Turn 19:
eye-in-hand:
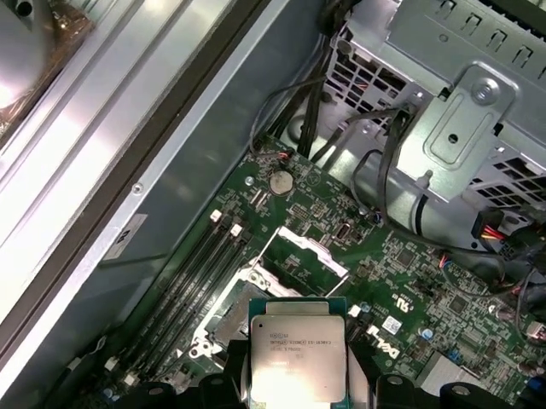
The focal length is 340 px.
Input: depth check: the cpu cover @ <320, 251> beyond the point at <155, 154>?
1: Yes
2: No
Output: 1
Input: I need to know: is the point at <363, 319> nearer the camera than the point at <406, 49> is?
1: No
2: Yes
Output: 1
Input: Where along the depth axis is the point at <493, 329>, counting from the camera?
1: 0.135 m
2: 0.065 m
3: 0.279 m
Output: 3
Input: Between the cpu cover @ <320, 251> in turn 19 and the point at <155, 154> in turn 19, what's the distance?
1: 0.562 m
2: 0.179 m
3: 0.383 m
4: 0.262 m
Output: 2
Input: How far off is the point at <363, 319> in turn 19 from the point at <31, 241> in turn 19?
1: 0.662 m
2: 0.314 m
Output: 2
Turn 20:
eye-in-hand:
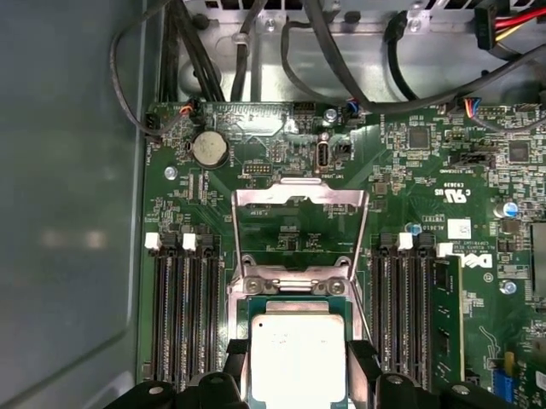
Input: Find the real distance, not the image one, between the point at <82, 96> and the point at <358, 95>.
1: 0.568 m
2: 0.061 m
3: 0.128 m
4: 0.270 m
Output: 3
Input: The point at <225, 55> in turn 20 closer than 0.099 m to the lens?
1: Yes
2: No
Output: 2
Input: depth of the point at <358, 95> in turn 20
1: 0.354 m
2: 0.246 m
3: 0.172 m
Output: 3
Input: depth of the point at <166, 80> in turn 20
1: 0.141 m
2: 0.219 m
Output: 2
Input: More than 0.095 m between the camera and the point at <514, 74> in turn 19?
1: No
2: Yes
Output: 2
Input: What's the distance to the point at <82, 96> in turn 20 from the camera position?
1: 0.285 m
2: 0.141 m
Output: 2
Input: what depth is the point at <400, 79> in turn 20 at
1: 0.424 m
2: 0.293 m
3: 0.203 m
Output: 3
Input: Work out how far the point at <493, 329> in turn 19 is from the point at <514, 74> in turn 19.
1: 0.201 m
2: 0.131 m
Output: 1
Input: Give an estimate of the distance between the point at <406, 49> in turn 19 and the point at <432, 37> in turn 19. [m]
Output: 0.018 m
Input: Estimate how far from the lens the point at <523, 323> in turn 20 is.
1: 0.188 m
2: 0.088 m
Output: 1
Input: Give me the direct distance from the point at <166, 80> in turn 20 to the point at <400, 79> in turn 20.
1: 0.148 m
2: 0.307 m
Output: 1
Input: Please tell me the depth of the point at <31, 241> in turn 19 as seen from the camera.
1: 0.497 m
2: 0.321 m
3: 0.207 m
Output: 2
